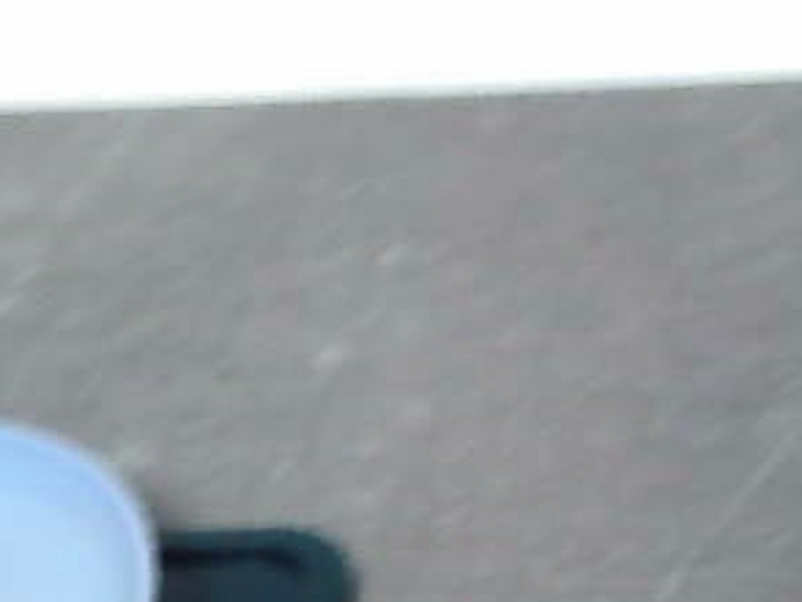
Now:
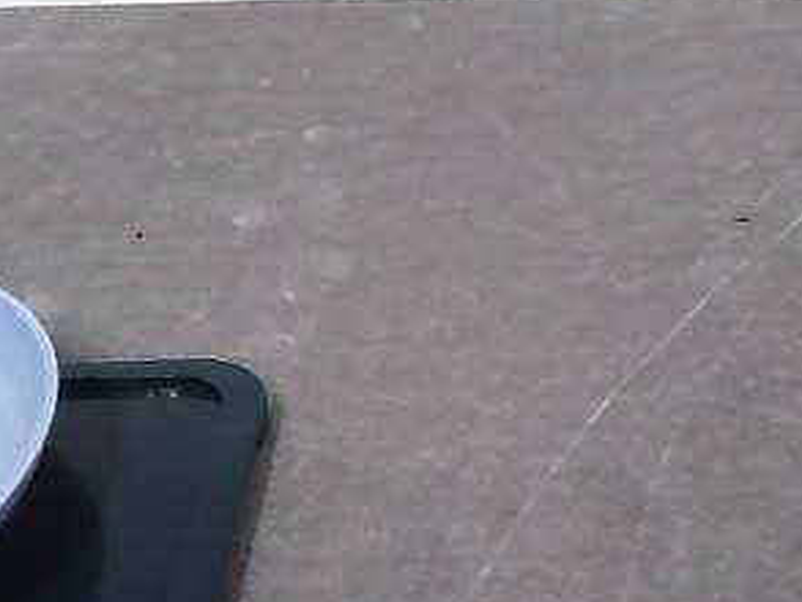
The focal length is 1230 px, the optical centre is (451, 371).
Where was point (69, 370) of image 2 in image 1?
[161, 540]
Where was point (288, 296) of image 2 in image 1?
[369, 449]
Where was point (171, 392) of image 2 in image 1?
[255, 564]
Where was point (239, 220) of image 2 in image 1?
[322, 358]
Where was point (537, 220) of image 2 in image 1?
[609, 360]
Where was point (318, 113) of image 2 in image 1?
[396, 232]
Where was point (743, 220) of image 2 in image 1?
out of view
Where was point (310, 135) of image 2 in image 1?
[390, 257]
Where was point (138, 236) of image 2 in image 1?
[224, 377]
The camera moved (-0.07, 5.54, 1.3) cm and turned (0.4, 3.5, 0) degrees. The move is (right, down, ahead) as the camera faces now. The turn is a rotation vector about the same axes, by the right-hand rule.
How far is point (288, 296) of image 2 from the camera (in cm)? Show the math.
Same point in image 1: (369, 449)
Lens distortion: small
With the camera's turn undone = (369, 449) rotated by (-0.4, -3.5, 0) degrees = (293, 458)
Disparity in y = 458 − 296 = 162 px
Pixels from centre = 458 − 371 = 87 px
Depth = (focal length × move down − pixels from centre × move ahead) / disparity = (1230 × 5.54 − 87 × 1.3) / 162 = (6814.2 − 113.1) / 162 = 6701.1 / 162 = 41.4 cm
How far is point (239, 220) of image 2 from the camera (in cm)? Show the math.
Same point in image 1: (322, 358)
Lens distortion: small
With the camera's turn undone = (322, 358) rotated by (-0.4, -3.5, 0) degrees = (245, 367)
Disparity in y = 367 − 220 = 147 px
Pixels from centre = 367 − 371 = -4 px
Depth = (focal length × move down − pixels from centre × move ahead) / disparity = (1230 × 5.54 − (-4) × 1.3) / 147 = (6814.2 − (-5.2)) / 147 = 6819.4 / 147 = 46.4 cm
